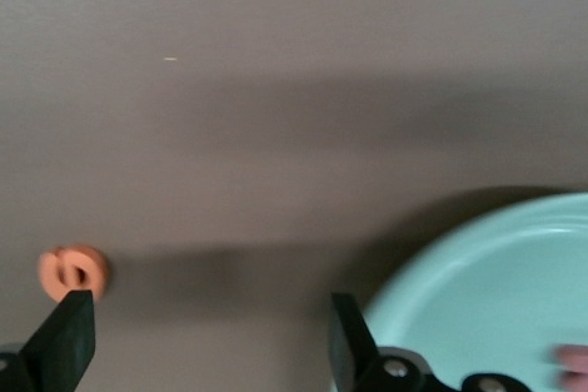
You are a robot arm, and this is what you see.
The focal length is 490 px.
If the end effector travels 5 cm straight along where it's pointed, does it stop short of the green plate located at column 469, row 283? Yes or no?
Answer: no
The green plate located at column 469, row 283 sideways from the fingers: how far (cm)? Use a full sentence.
Answer: The arm's lateral step to align the jaws with the green plate located at column 469, row 283 is 10.5 cm right.
